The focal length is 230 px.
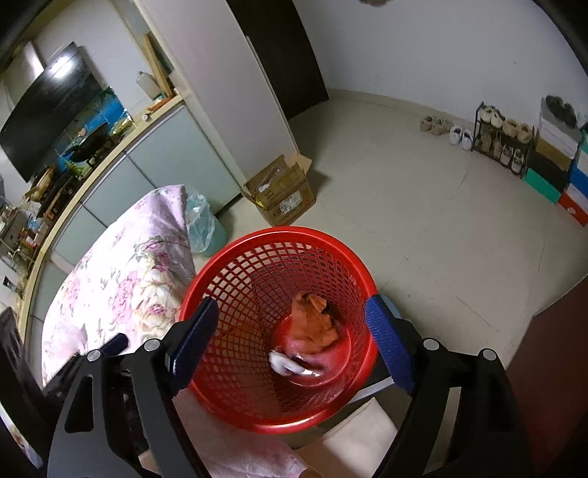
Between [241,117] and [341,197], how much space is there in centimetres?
63.4

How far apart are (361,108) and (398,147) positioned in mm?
721

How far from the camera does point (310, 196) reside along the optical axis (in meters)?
1.132

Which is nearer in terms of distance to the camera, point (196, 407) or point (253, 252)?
point (196, 407)

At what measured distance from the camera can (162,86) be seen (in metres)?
0.791

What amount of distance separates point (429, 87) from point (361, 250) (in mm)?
1360

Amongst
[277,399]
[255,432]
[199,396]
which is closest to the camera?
[255,432]

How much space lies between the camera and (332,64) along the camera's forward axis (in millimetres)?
1608

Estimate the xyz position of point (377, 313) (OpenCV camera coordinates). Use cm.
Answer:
(4.0, 3.4, 9.7)

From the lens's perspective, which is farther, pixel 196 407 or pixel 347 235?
pixel 347 235

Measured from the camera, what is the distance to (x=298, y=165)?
3.293ft

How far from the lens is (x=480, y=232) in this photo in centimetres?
76.3

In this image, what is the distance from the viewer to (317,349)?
0.960 feet

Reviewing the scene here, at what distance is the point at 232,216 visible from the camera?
1.352m

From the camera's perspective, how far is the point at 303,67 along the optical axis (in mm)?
1638

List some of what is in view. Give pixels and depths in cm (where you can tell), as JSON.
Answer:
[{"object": "shoe rack", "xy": [504, 143]}, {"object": "crumpled orange wrapper", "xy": [312, 324], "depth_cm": 29.9}, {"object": "clear bag", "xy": [202, 224]}, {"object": "white crumpled tissue", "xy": [290, 366], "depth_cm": 26.5}, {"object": "pink floral bedspread", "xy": [121, 265], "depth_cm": 30.0}, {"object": "cardboard box", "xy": [283, 194], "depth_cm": 102.7}]

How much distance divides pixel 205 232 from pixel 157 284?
34.79 inches

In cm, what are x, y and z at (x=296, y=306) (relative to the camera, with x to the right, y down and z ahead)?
(0.6, 9.0, 30.8)
